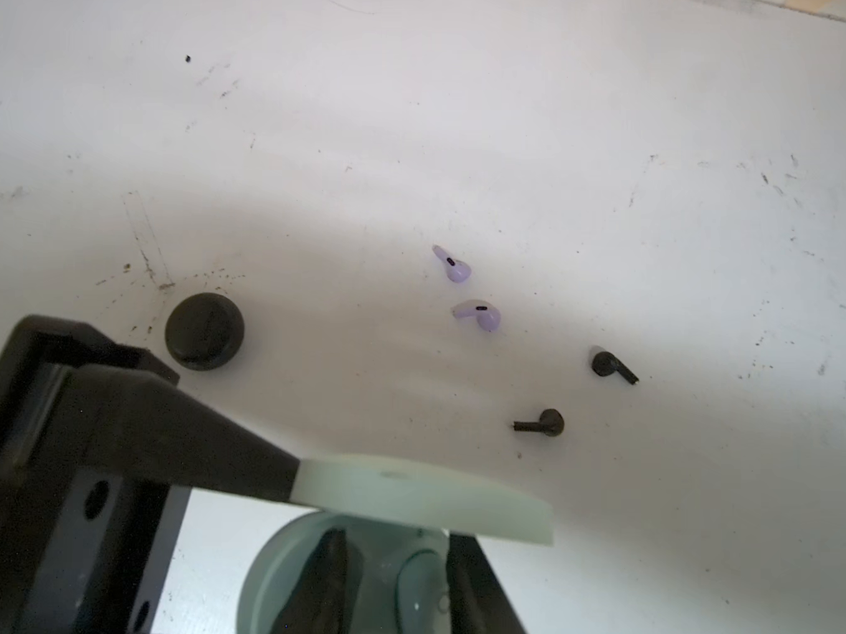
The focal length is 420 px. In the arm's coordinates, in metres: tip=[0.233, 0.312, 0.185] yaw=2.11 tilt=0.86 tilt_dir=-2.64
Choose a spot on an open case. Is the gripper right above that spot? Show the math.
Open case: pixel (259, 603)
Spot straight below the gripper: (391, 549)
Error right in the image ≈ -0.028 m
Error up in the image ≈ -0.008 m
Image right, in the arm's axes = (cos(yaw), sin(yaw)) = (cos(2.11), sin(2.11)) = (-0.513, 0.858)
Image up, in the arm's axes = (-sin(yaw), cos(yaw)) = (-0.858, -0.513)
Move = error right * image right + error up * image up = -0.028 * (-0.513, 0.858) + (-0.008) * (-0.858, -0.513) = (0.021, -0.020) m
New position = tip + move = (0.233, 0.312) + (0.021, -0.020) = (0.254, 0.292) m
Distance to move = sqrt(0.021^2 + (-0.020)^2) = 0.029 m
Lined up (within 0.02 m)? 0.029 >= 0.02, so no
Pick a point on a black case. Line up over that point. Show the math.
Black case: pixel (205, 331)
Spot straight below the gripper: (391, 549)
Error right in the image ≈ -0.115 m
Error up in the image ≈ 0.104 m
Image right, in the arm's axes = (cos(yaw), sin(yaw)) = (cos(2.11), sin(2.11)) = (-0.513, 0.858)
Image up, in the arm's axes = (-sin(yaw), cos(yaw)) = (-0.858, -0.513)
Move = error right * image right + error up * image up = -0.115 * (-0.513, 0.858) + 0.104 * (-0.858, -0.513) = (-0.030, -0.152) m
New position = tip + move = (0.233, 0.312) + (-0.030, -0.152) = (0.203, 0.160) m
Distance to move = sqrt((-0.030)^2 + (-0.152)^2) = 0.155 m
Lined up already (within 0.02 m)? 0.155 >= 0.02, so no
